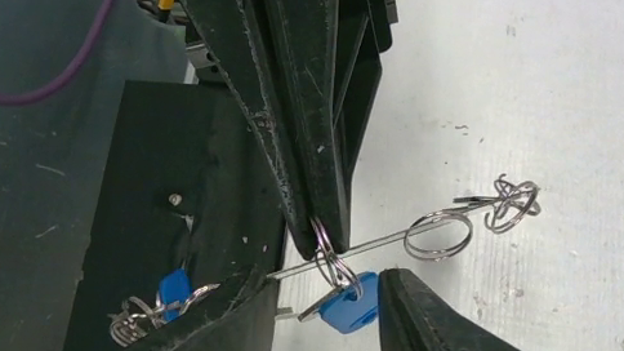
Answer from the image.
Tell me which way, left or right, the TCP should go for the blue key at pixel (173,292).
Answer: left
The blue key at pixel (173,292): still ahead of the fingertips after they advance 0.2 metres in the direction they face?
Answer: no
